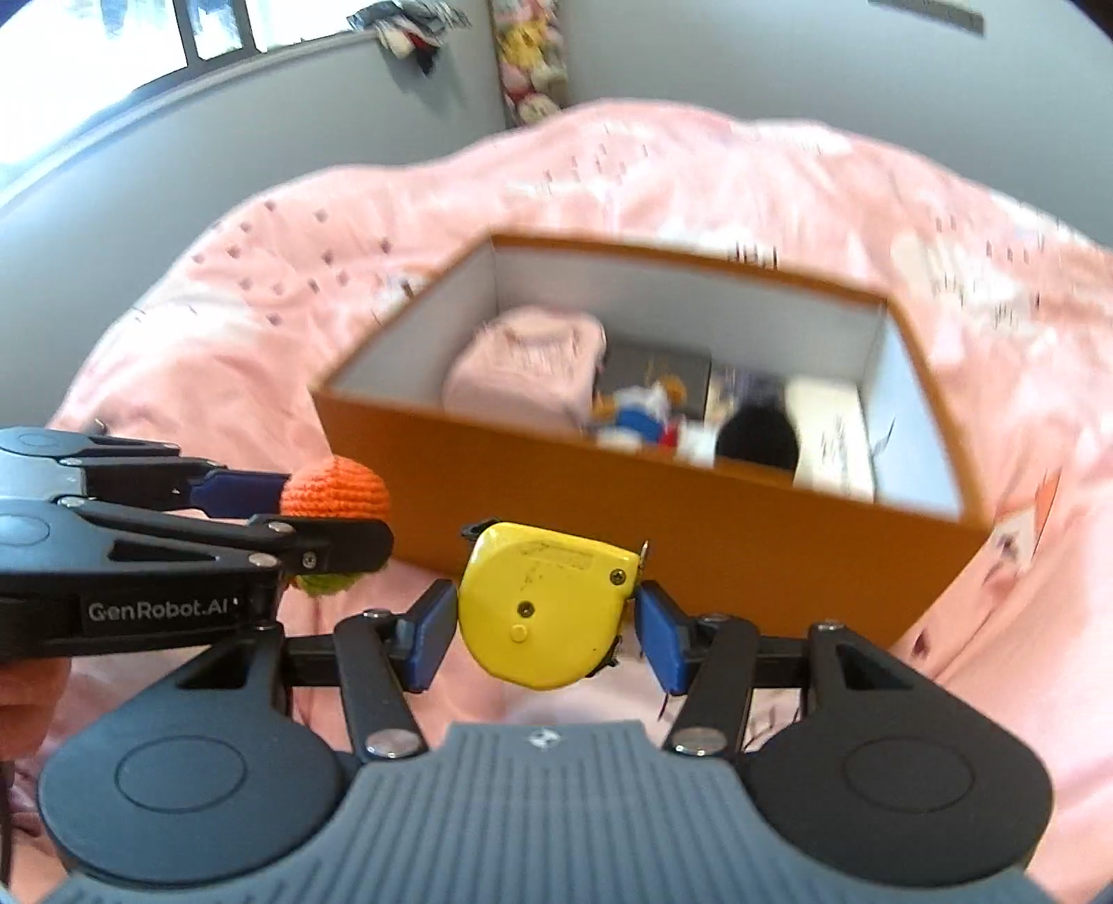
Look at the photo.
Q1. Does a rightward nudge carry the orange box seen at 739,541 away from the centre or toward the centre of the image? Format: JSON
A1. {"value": "away from the centre"}

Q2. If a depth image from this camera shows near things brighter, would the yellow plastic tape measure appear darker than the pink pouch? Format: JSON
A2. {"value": "no"}

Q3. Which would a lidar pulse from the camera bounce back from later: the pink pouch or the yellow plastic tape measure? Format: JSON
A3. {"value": "the pink pouch"}

